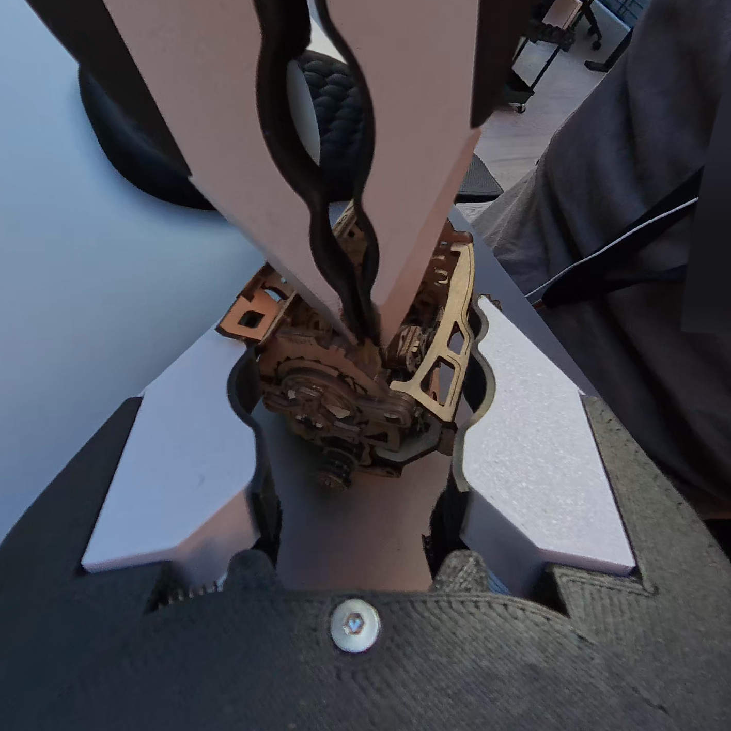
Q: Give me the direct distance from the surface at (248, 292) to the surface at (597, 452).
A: about 9.1cm
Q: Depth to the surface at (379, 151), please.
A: about 7.6cm
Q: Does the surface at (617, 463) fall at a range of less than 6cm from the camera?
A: no
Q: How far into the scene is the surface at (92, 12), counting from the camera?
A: about 6.4cm
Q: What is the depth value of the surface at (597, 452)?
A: about 7.8cm
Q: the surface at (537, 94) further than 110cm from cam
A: yes
